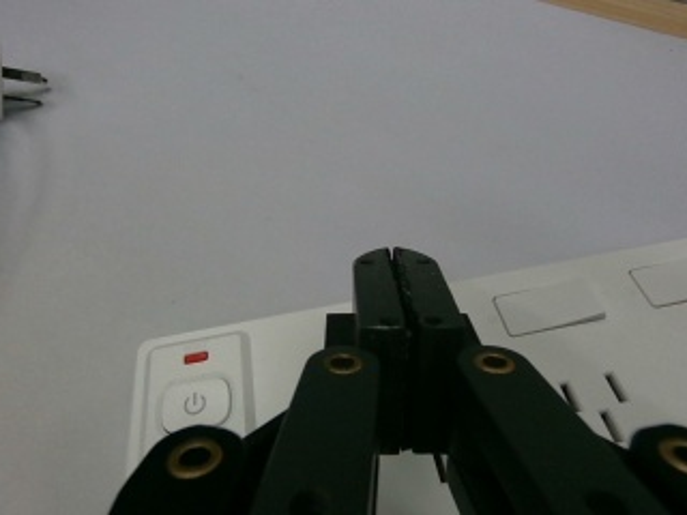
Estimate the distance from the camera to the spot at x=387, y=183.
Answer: About 204 millimeters
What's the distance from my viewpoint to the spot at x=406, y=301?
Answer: About 86 millimeters
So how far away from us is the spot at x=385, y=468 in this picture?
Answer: About 95 millimeters
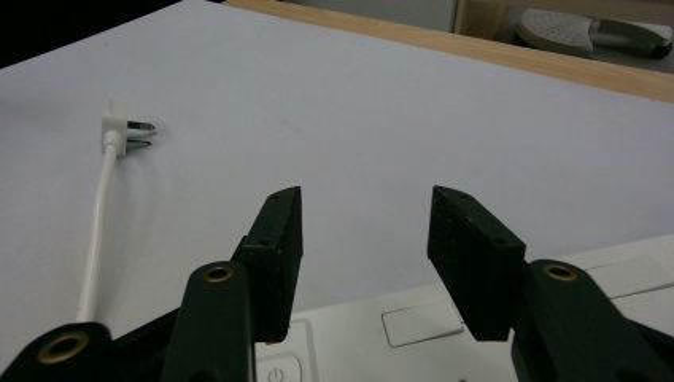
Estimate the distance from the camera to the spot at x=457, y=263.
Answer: About 86 millimeters
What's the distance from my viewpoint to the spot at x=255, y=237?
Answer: About 76 millimeters
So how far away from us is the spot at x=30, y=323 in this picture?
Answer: About 176 millimeters
